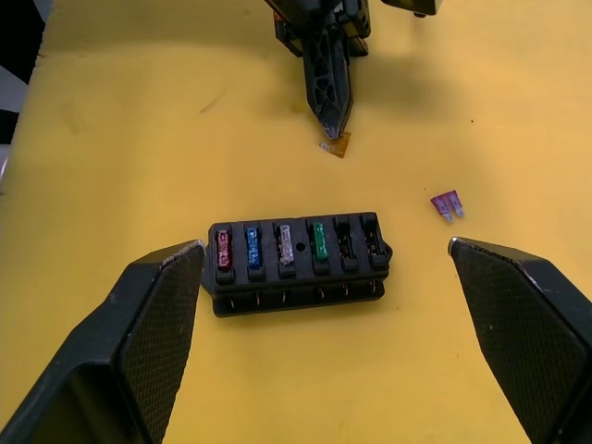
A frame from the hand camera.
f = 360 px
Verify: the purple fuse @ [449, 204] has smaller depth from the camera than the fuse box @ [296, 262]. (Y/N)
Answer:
N
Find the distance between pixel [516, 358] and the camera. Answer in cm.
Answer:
approximately 7.5 cm
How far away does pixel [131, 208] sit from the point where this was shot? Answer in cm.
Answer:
approximately 21.0 cm
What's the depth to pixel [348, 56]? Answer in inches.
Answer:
approximately 10.1 in
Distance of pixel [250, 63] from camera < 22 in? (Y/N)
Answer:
Y
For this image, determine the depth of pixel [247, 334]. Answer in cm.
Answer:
approximately 18.8 cm
